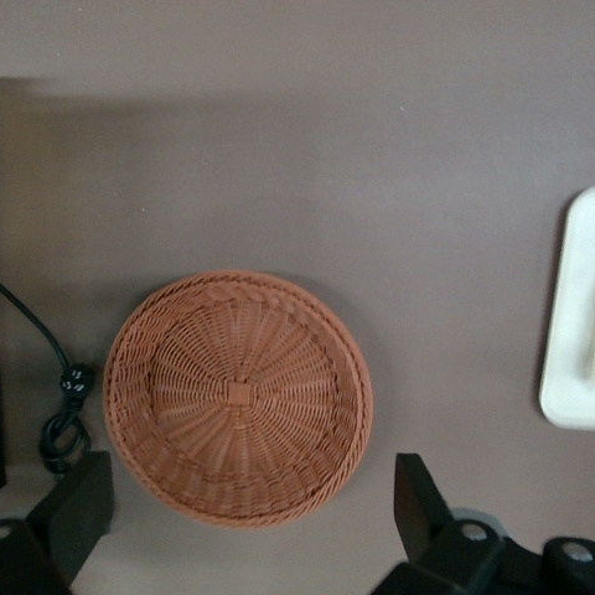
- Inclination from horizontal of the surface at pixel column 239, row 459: 2°
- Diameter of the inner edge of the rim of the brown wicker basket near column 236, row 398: 10.8 inches
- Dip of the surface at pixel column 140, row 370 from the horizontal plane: 56°
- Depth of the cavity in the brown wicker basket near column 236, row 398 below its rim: 1.7 inches
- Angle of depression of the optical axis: 80°
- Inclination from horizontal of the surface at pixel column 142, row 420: 53°
